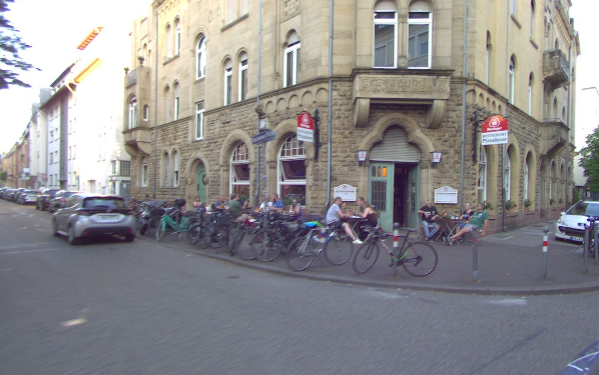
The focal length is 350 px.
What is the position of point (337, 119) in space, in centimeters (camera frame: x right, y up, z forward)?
(130, 226, 1204)

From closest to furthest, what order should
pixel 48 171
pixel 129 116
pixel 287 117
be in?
1. pixel 287 117
2. pixel 129 116
3. pixel 48 171

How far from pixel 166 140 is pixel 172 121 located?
1424mm

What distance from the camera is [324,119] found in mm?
12271

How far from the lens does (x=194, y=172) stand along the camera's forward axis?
62.9 ft

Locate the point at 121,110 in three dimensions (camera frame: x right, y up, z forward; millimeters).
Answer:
(-14239, 5948, 27902)

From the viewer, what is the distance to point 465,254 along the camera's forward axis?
29.3 ft

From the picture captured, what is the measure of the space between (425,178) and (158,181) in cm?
1657

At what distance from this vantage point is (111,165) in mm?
28856

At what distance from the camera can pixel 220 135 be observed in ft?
55.2

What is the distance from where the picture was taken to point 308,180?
41.5 ft

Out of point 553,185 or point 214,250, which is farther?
point 553,185

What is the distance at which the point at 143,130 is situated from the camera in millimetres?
22512

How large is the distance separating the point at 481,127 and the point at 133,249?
11874mm

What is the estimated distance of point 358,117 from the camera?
38.1 ft

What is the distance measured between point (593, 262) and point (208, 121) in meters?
15.8

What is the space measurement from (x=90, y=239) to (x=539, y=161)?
69.5 ft

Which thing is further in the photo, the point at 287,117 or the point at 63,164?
the point at 63,164

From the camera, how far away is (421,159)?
12133mm

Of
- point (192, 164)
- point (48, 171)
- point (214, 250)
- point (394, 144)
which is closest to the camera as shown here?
point (214, 250)

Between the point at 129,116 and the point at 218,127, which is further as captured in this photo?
the point at 129,116

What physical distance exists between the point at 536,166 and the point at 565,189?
10.0 metres

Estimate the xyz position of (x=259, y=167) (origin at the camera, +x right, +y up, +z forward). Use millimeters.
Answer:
(-1659, 827, 14645)
